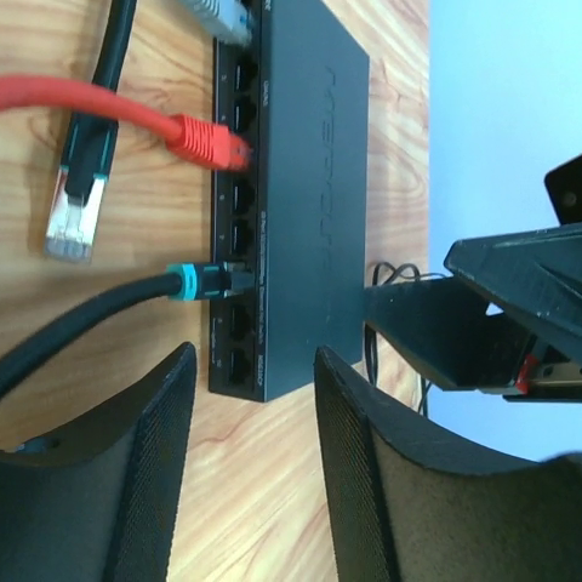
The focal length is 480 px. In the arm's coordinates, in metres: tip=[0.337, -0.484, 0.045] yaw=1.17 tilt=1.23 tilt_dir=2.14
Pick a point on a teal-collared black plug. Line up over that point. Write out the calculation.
Teal-collared black plug: pixel (206, 281)
Going straight down, the gripper lands at: (178, 353)
Error right in the picture ≈ -0.009 m (measured in the arm's xy plane; from this camera angle, the point appears right of the landing spot)
Error up in the picture ≈ 0.023 m
Picture right, in the arm's axes = (cos(yaw), sin(yaw)) = (cos(1.17), sin(1.17)) = (0.390, 0.921)
Picture up, in the arm's axes = (-sin(yaw), cos(yaw)) = (-0.921, 0.390)
Move = error right · picture right + error up · picture up = -0.009 · (0.390, 0.921) + 0.023 · (-0.921, 0.390) = (-0.025, 0.001) m
Target = tip + move = (0.337, -0.484) + (-0.025, 0.001) = (0.312, -0.483) m
Length of the move = √((-0.025)² + 0.001²) = 0.025 m
Lined up before moving (within 0.02 m)? 0.025 ≥ 0.02, so no
